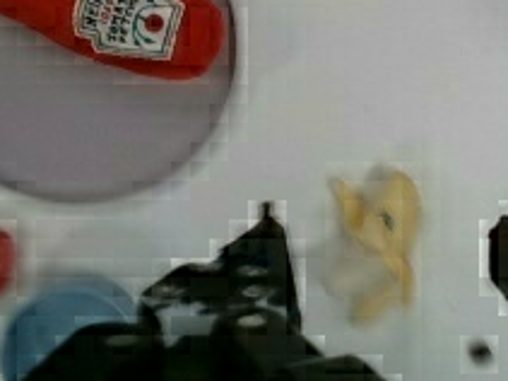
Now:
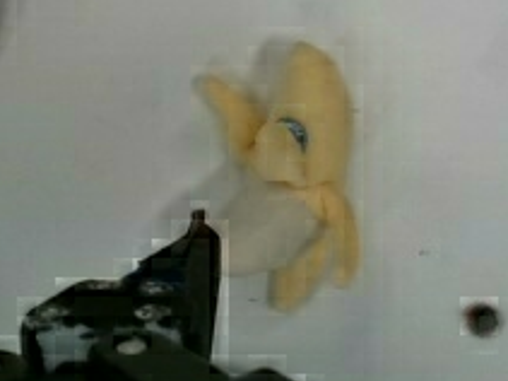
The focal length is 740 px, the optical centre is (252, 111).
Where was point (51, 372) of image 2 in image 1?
on the gripper
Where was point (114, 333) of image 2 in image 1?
on the gripper
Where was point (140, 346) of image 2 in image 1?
on the gripper
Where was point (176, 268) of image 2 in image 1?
on the gripper
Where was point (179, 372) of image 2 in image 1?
on the gripper
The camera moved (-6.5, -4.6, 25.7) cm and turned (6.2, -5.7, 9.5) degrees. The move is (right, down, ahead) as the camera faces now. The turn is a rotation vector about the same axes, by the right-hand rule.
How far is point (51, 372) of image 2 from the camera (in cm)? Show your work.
Match in image 1: it moves with the camera, so can't triangulate
Depth ≈ 10.4 cm
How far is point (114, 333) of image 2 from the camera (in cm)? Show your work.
Match in image 1: it moves with the camera, so can't triangulate
Depth ≈ 10.9 cm
